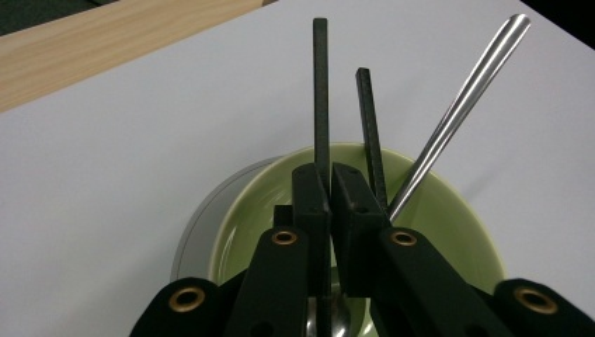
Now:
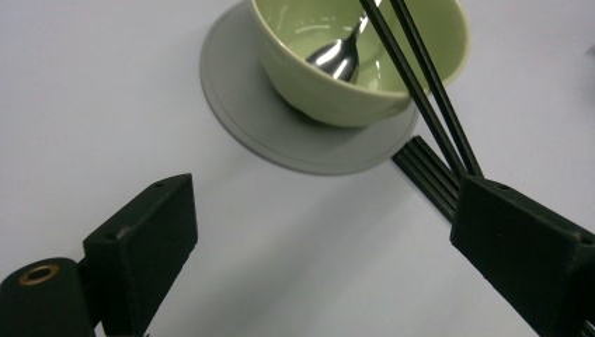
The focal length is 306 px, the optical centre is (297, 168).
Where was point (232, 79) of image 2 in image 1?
hidden
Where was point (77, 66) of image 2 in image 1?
[19, 313]
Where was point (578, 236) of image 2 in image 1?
on the gripper
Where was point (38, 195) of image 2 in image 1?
out of view
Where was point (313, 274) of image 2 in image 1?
out of view
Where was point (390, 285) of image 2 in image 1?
out of view
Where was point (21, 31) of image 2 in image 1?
out of view
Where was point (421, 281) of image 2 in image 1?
out of view
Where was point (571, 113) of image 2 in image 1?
out of view
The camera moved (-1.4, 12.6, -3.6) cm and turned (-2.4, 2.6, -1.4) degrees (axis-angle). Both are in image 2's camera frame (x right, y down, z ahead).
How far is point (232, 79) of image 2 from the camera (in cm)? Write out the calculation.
In image 1: hidden, so can't triangulate
Depth ~ 19.8 cm
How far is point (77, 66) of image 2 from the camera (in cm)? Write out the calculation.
In image 1: (19, 313)
Lens distortion: small
With the camera's turn undone = (19, 313) rotated by (2.4, -2.6, 1.4) degrees = (-5, 296)
Disparity in y = 296 - 66 = 230 px
Pixels from centre = 296 - 168 = 128 px
Depth = (focal length * move down - pixels from centre * move ahead) / disparity = (306 * 12.6 - 128 * (-3.6)) / 230 = (3855.6 - (-460.8)) / 230 = 4316.4 / 230 = 18.8 cm
